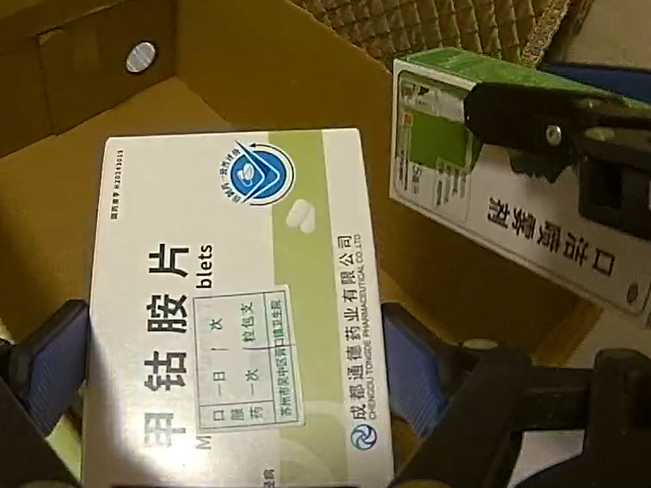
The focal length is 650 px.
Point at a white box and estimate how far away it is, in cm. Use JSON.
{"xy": [236, 300], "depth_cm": 14.6}
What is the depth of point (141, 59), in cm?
45.1
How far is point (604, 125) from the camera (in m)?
0.127
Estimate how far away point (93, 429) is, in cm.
13.2
